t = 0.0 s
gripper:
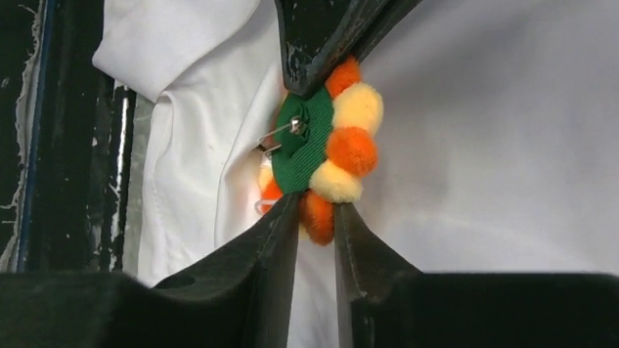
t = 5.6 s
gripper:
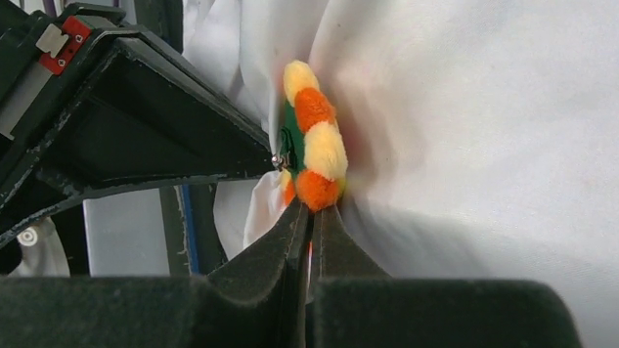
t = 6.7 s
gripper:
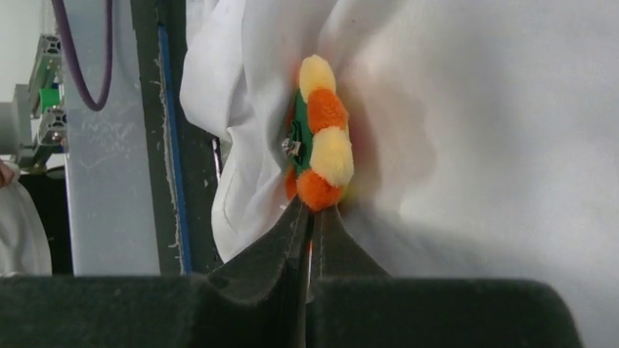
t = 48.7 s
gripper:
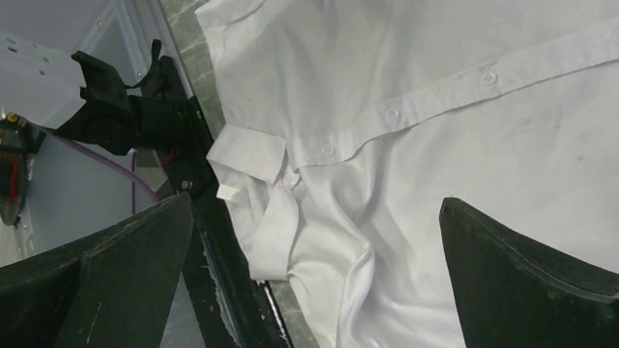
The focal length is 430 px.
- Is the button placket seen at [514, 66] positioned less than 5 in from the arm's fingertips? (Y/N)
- N.
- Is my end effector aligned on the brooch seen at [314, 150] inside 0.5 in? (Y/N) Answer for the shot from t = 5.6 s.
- N.
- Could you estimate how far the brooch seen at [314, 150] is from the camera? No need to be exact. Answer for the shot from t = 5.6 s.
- The brooch seen at [314, 150] sits about 5 in away.
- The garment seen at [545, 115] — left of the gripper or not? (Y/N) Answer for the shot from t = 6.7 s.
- N.
